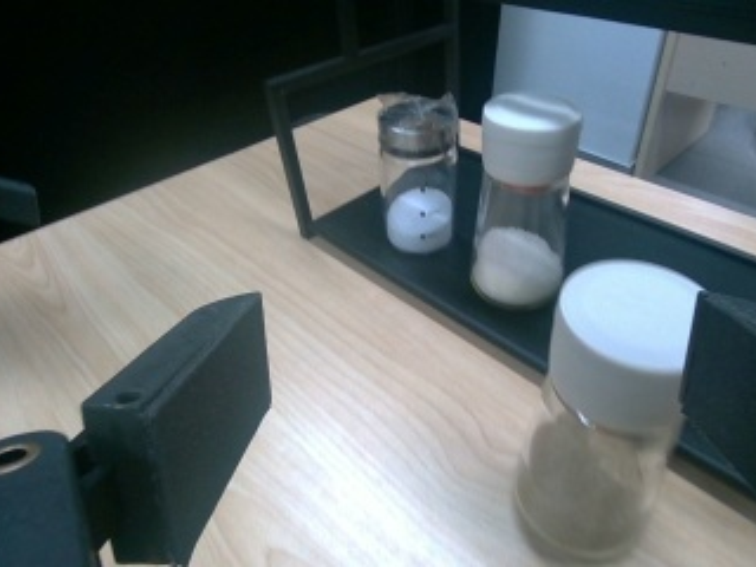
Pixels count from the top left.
- Along whichever side is longest, how long is the white-lidded jar in centimeters?
- About 13.7 cm.
- Depth estimate for the white lid, please. Give it in centimeters.
- About 18.1 cm.
- How wide is the white-lidded jar where the fingers would close on it in centimeters?
- About 5.2 cm.
- Compute the depth of the white-lidded jar in camera coordinates. Give it in centimeters.
- About 30.6 cm.
